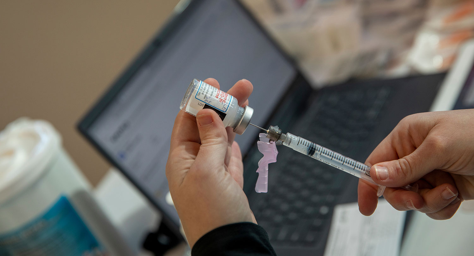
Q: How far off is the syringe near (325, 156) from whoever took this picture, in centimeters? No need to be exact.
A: The camera is 28 centimeters from the syringe near (325, 156).
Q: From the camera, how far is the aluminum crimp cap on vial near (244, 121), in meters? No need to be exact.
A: I'd estimate 0.25 meters.
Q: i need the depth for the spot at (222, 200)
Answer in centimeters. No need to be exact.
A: The depth is 22 centimeters.
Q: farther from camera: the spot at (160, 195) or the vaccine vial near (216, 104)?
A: The spot at (160, 195), I'd say.
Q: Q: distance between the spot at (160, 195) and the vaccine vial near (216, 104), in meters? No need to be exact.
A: About 0.16 meters apart.
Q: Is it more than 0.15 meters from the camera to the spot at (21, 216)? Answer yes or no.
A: yes
